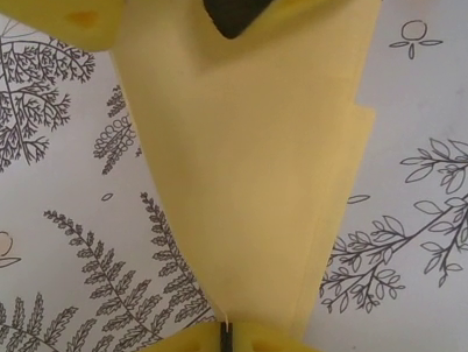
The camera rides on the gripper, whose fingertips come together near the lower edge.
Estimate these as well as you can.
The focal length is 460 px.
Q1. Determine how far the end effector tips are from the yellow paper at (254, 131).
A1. The yellow paper at (254, 131) is 4.9 centimetres away.

